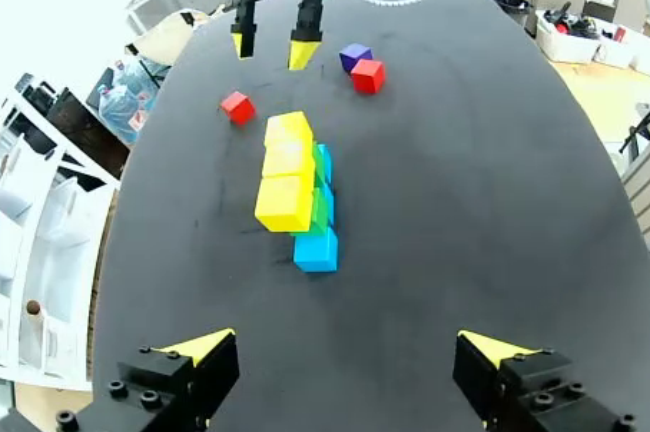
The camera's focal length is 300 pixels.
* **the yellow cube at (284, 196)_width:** 0.04 meters
